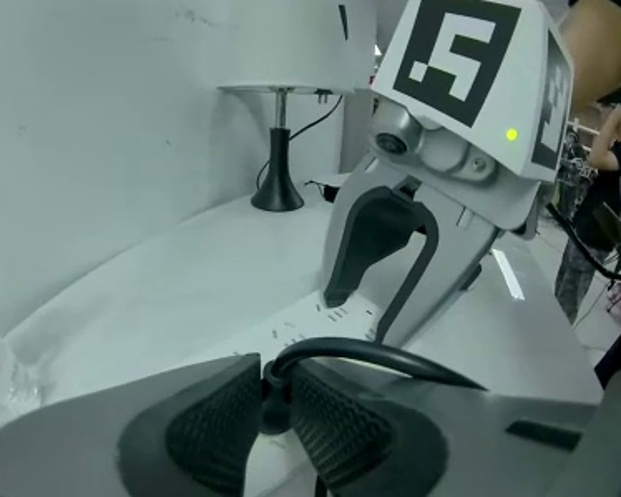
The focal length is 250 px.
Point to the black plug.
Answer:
[273,411]

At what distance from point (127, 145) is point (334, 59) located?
29.4 cm

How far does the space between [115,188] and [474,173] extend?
34.0cm

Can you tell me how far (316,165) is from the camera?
86.7 cm

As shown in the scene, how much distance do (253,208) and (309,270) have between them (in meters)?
0.194

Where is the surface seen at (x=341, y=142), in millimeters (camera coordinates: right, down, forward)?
(155, -506, 1143)

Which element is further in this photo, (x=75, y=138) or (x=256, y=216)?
(x=256, y=216)

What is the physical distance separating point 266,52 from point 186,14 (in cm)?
14.8

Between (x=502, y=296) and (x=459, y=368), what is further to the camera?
(x=502, y=296)

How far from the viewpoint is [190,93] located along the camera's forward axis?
304 mm

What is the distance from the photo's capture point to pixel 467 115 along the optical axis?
8.3cm

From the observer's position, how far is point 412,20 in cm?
8.7

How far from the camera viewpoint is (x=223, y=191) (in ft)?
1.445

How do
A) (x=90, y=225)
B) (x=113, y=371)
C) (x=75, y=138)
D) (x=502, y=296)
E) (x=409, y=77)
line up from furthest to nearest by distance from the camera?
(x=502, y=296) → (x=90, y=225) → (x=75, y=138) → (x=113, y=371) → (x=409, y=77)

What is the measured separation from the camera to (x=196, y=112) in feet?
1.070

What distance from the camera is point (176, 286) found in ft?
0.773

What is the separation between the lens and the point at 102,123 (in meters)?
0.201

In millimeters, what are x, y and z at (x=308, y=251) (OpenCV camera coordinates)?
(-3, 4, 320)
